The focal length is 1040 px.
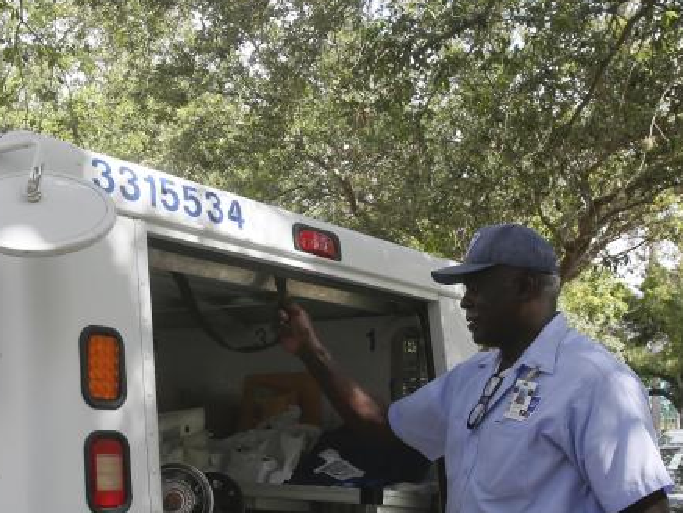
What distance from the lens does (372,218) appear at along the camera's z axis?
42.5ft

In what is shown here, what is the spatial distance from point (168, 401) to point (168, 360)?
185mm

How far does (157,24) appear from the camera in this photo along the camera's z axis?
9137 millimetres

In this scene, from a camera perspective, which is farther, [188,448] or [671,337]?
[671,337]

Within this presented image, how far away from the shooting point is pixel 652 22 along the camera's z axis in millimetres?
8796

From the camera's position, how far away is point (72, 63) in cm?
1132

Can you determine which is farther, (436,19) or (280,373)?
(436,19)

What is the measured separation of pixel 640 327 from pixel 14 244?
43.6 metres

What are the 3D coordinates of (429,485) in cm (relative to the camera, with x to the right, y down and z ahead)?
(30, 79, 356)

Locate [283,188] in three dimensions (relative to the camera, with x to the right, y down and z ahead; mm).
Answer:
(-791, -914, 14040)

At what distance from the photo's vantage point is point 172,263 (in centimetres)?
280

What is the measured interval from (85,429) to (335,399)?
1254 millimetres

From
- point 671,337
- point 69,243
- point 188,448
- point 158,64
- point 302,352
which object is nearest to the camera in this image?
point 69,243

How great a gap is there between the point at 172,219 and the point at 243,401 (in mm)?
2051

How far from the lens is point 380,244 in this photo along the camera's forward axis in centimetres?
343

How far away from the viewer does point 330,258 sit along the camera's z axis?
312 cm

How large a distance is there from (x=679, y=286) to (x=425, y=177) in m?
21.8

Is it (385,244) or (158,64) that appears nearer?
(385,244)

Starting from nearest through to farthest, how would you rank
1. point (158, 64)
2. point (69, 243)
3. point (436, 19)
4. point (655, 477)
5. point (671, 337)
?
point (69, 243)
point (655, 477)
point (436, 19)
point (158, 64)
point (671, 337)

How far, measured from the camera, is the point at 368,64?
8431mm

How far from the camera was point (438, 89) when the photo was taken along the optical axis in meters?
8.76

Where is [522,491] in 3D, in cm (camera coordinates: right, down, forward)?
(44, 58, 257)

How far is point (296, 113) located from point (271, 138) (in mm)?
679
